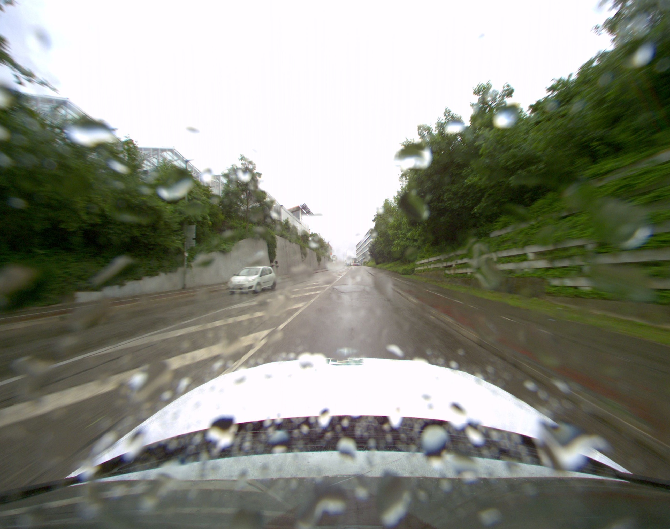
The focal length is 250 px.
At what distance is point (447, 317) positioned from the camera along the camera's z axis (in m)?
6.23

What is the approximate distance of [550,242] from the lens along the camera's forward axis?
27.4ft

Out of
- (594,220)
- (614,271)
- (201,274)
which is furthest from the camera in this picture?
(201,274)

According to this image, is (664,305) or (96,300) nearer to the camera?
(664,305)

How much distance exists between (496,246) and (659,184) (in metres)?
5.74

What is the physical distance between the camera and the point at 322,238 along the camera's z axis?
77.3 m

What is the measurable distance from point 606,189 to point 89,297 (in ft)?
60.3

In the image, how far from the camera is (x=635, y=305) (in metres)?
5.51

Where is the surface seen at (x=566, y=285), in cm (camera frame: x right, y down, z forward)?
(691, 66, 764)

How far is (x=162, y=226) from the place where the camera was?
13705 millimetres

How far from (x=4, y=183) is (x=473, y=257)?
62.6 ft

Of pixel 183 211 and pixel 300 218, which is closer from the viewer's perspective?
pixel 183 211

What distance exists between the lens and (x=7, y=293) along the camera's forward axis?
8.89m

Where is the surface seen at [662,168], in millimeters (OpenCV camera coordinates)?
(7213, -2079, 5596)

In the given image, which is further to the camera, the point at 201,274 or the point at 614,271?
the point at 201,274

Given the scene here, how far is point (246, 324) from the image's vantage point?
6.40 metres

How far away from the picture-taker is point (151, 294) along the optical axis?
512 inches

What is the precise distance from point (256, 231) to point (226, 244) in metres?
6.80

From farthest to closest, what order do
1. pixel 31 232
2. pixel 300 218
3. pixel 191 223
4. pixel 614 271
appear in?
1. pixel 300 218
2. pixel 191 223
3. pixel 31 232
4. pixel 614 271

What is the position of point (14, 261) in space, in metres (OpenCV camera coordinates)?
(-12.13, -0.07, 9.36)

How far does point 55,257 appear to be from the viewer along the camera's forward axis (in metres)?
10.1

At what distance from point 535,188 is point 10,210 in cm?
2060

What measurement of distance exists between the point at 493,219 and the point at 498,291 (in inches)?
171
